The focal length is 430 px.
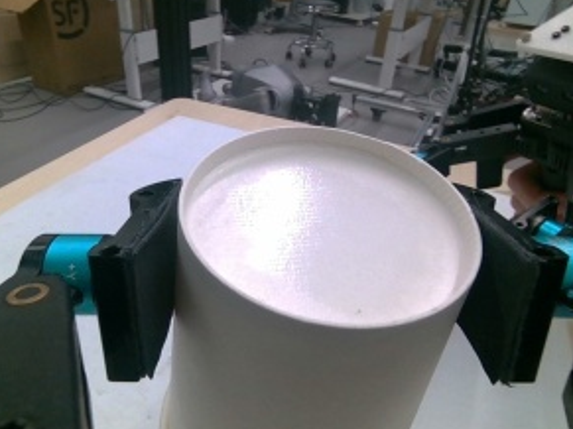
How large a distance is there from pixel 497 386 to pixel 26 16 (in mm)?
2700

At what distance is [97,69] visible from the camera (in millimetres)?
2461

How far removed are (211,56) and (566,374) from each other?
2.82m

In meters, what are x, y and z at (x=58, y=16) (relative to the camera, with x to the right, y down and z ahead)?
(-1.194, -1.035, 2.149)

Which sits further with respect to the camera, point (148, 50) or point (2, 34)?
point (2, 34)

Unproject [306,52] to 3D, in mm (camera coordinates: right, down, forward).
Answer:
(150, -1263, 3302)

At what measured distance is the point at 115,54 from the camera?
2523 millimetres

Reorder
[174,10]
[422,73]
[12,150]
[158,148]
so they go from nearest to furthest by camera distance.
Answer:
[158,148] < [174,10] < [12,150] < [422,73]

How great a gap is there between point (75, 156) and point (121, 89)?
2.14m

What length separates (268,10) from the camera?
448.1 cm

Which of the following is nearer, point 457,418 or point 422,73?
point 457,418

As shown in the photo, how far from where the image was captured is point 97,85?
2.48 metres

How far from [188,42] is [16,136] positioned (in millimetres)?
1099

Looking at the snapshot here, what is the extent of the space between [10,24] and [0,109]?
0.60 metres

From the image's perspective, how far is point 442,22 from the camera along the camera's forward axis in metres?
3.12

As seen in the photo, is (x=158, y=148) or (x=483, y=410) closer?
(x=483, y=410)

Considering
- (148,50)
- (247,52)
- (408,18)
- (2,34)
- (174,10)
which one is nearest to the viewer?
(174,10)

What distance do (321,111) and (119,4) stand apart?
111.2 cm

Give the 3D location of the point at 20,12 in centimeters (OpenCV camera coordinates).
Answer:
(-134.8, -102.4, 207.3)

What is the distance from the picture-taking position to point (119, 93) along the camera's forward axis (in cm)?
232.7

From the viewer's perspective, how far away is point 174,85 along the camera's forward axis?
141.0 centimetres

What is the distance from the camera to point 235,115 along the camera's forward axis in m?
0.69

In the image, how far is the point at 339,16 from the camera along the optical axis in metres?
4.61
